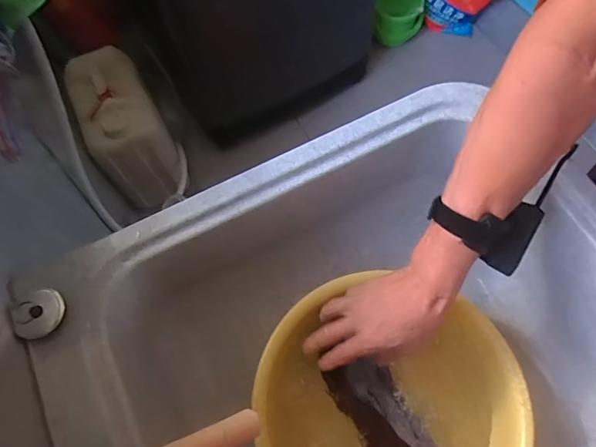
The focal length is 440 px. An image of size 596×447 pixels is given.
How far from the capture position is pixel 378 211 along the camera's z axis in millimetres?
598

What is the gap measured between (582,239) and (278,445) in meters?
0.382

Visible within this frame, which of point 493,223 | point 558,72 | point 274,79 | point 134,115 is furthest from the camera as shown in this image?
point 274,79

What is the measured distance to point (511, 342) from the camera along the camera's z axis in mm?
575

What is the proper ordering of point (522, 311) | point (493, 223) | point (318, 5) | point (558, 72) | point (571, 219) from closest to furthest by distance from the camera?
point (558, 72) < point (493, 223) < point (571, 219) < point (522, 311) < point (318, 5)

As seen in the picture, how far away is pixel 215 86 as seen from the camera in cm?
160.3

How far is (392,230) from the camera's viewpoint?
612 mm

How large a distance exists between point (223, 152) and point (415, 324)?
113.2cm

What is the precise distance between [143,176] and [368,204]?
0.775 metres

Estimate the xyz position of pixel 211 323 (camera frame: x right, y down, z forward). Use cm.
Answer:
(-11.0, 12.7, 55.7)

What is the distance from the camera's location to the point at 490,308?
1.905ft

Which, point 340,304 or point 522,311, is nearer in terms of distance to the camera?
point 340,304

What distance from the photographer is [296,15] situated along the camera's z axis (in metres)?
1.467

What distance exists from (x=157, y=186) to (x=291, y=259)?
2.457ft

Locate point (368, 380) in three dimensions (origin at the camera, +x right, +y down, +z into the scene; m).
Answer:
(0.087, 0.193, 0.540)

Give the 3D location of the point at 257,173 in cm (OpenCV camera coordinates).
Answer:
(-4.3, -5.2, 46.2)

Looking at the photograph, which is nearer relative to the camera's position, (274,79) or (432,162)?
(432,162)

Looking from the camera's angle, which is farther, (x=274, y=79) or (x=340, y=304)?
(x=274, y=79)

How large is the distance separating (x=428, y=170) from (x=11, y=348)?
19.74 inches

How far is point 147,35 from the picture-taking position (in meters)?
1.321

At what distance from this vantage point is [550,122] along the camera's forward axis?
1.058ft

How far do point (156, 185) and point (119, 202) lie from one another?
0.111 meters

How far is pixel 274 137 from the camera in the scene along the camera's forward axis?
1.487 m
